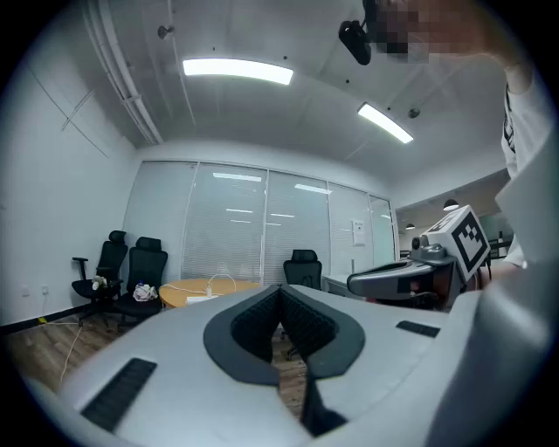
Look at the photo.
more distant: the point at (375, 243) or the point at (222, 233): the point at (375, 243)
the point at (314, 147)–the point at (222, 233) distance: 7.4 feet
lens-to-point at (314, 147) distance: 7.5 feet
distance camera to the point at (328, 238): 6.6 feet
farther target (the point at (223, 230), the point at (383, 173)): the point at (383, 173)
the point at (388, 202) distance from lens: 8.8 feet
